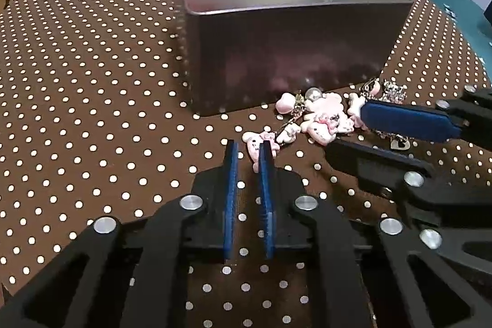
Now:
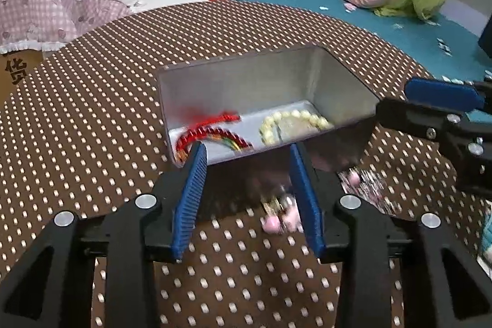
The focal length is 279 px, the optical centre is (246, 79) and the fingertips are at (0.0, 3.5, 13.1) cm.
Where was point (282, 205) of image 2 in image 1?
[305, 101]
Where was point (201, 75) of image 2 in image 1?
out of view
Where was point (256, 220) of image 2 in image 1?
[271, 113]
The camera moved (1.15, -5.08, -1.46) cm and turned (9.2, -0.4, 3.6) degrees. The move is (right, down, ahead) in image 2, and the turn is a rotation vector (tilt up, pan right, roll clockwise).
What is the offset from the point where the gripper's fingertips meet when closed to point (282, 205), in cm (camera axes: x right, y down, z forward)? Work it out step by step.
Match in image 1: (305, 101)
Lens distortion: too large to triangulate
Depth by eye ≈ 17.8 cm
Right of the camera ≈ 2.5 cm
Down from the camera ≈ 8.8 cm
From the fingertips = (right, down, depth) − fingertips = (2.5, 8.8, 17.8) − (0.0, 3.5, 13.1) = (2.5, 5.3, 4.7) cm
Between the fingers? no
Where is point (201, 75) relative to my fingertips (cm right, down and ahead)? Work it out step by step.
Match in image 1: out of view, so can't triangulate
Depth by eye ≈ 21.6 cm
Right of the camera = (x − centre x) × depth / focal length = (201 − 246) × 21.6 / 279 = -3.5 cm
Down from the camera = (y − centre y) × depth / focal length = (75 − 79) × 21.6 / 279 = -0.3 cm
From the fingertips = (right, down, depth) − fingertips = (-3.5, -0.3, 21.6) − (0.0, 3.5, 13.1) = (-3.5, -3.8, 8.5) cm
Between the fingers? no
